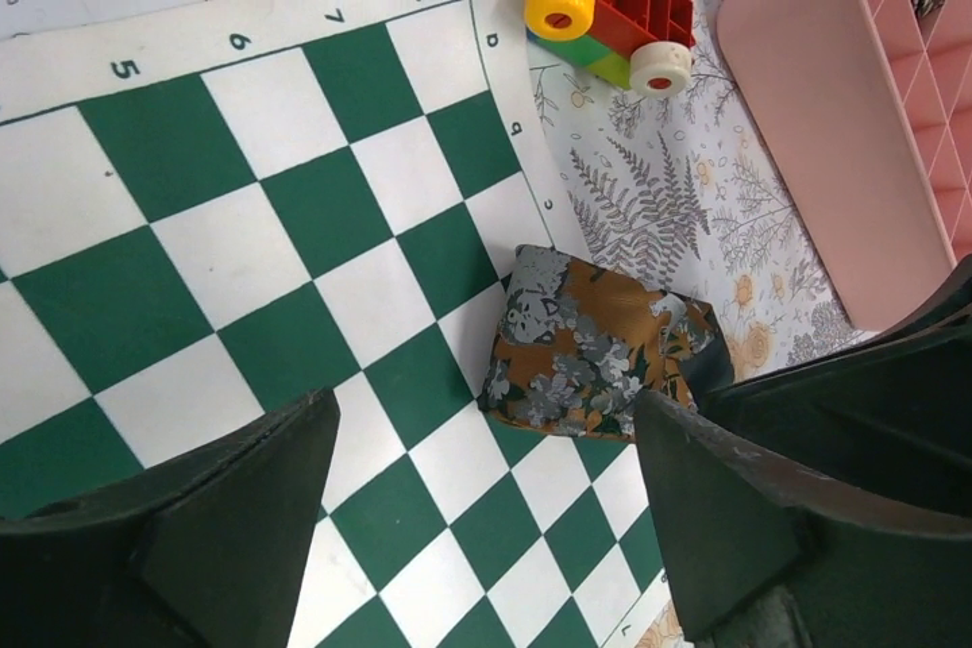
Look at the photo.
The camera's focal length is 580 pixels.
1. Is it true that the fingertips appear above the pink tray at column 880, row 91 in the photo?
No.
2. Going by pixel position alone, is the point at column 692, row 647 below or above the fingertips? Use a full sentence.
In the 2D image, the point at column 692, row 647 is below the fingertips.
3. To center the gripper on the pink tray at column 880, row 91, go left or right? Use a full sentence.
To line up with the pink tray at column 880, row 91, the gripper must shift right.
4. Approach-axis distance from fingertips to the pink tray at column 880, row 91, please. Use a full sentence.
Moving straight along its axis, the tool tip reaches the level of the pink tray at column 880, row 91 after 22.3 centimeters.
